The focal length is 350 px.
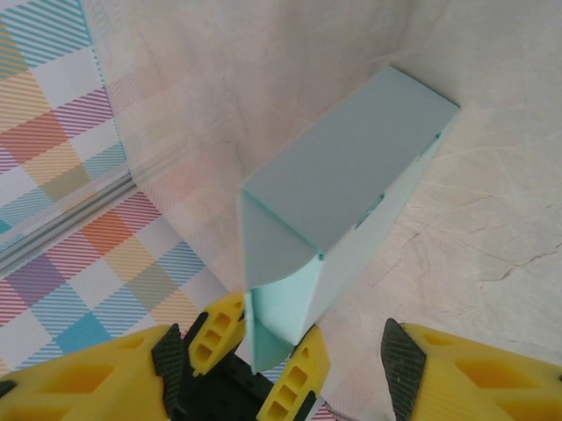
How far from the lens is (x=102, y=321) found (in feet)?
2.502

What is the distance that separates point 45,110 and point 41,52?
105mm

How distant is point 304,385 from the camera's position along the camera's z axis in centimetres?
20.6

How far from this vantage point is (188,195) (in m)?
0.558

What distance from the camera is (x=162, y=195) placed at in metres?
0.698

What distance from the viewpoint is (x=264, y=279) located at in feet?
0.361

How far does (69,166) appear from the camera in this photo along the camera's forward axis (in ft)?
2.215

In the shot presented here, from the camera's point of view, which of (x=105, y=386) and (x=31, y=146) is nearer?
(x=105, y=386)

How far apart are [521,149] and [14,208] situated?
79.7cm

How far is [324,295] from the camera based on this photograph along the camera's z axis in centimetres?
16.9

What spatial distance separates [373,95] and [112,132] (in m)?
0.657

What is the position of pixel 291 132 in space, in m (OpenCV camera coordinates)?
(0.011, -0.059, 0.259)

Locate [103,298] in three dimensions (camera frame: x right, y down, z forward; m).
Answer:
(-0.395, 0.198, 0.780)

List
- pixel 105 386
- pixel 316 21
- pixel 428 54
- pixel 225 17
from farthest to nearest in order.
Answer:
pixel 225 17
pixel 316 21
pixel 428 54
pixel 105 386

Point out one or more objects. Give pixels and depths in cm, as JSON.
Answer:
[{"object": "box", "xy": [351, 167], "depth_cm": 13.2}]

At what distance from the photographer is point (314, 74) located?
206 millimetres

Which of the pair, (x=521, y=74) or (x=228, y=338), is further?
(x=228, y=338)

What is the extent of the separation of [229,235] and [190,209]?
0.369 feet
